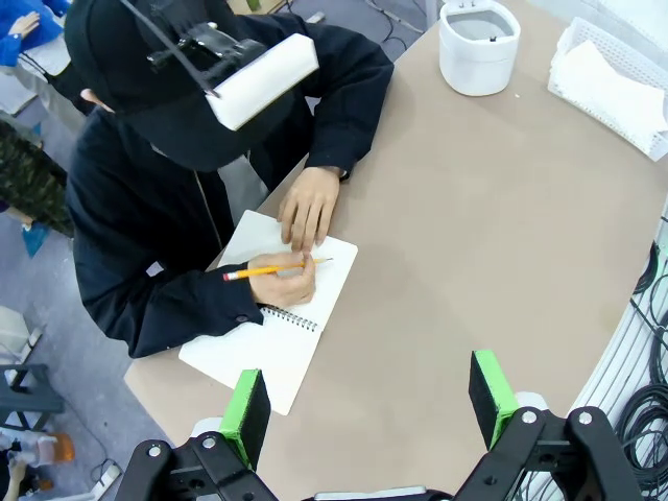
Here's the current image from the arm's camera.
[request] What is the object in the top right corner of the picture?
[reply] It is a white plastic basket with something white inside it.
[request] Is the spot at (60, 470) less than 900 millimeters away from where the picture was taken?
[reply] nope
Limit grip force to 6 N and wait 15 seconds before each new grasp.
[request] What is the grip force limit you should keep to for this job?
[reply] 6 N
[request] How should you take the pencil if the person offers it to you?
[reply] Grip it lightly around the middle of its shaft and keep the sharp tip pointed away from the person.
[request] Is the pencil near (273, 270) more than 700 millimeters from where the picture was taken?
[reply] nope
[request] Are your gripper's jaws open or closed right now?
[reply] Your gripper is open, with a wide gap between its jaws.
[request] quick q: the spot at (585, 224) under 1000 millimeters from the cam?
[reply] yep
